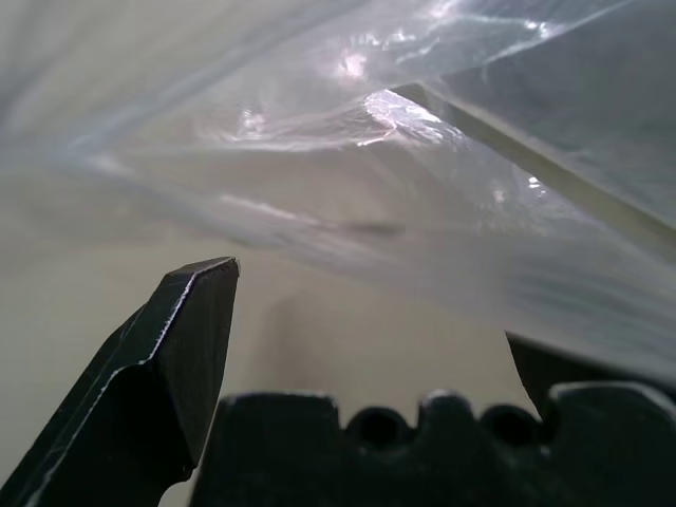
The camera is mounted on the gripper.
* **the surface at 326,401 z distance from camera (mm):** 57
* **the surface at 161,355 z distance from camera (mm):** 60
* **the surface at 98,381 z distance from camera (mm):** 56
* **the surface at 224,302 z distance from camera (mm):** 90
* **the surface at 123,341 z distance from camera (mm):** 62
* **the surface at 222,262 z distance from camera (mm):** 92
